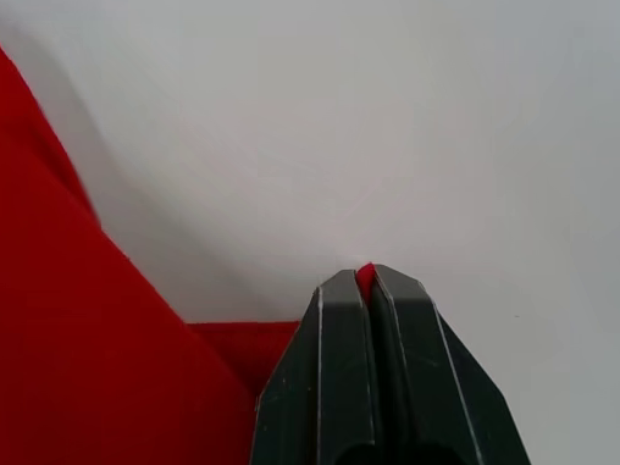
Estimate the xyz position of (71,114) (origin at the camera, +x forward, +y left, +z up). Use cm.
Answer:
(10.7, 5.2, 2.6)

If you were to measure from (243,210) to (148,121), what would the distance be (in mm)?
30

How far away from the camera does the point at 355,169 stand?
0.353ft

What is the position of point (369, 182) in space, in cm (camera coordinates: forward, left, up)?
(10.7, -1.3, 1.1)

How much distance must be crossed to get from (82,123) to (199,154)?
0.026m

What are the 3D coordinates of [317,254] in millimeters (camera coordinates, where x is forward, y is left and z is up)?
(102, -2, -5)

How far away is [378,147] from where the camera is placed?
0.357 feet

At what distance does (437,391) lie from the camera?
59 millimetres

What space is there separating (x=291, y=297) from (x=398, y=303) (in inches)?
1.30

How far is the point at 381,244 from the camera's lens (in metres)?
0.103

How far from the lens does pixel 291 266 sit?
102 mm

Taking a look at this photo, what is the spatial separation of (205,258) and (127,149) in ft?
0.098

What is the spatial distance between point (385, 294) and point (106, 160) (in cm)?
6.7

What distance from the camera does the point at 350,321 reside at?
0.232 feet

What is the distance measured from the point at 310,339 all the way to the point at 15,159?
78 mm

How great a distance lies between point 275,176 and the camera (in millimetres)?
107

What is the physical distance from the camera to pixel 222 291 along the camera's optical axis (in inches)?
4.00

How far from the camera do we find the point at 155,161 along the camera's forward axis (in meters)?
0.106
